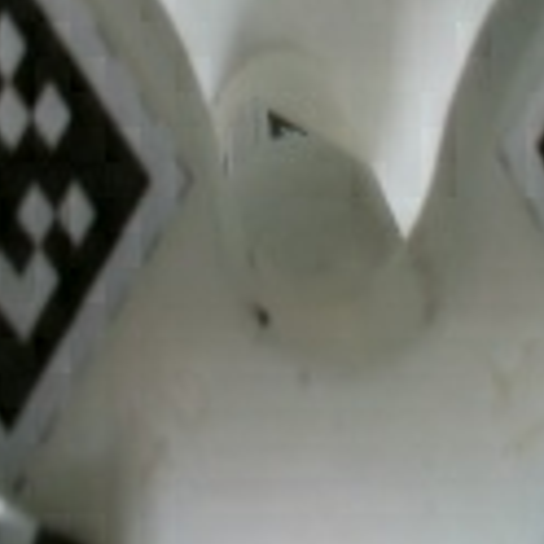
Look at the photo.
Operator: What is the distance between the camera and pixel 247,392? A rough figure will do. Reply in plain English.
Robot: It's about 3 inches away.
Operator: the depth at pixel 296,418? A rough figure will do. Reply in plain English.
Robot: Estimated at 3 inches.
Operator: Give the depth of pixel 471,541 relative to the camera. A rough figure will do. Reply in plain English.
Robot: Roughly 3 inches.
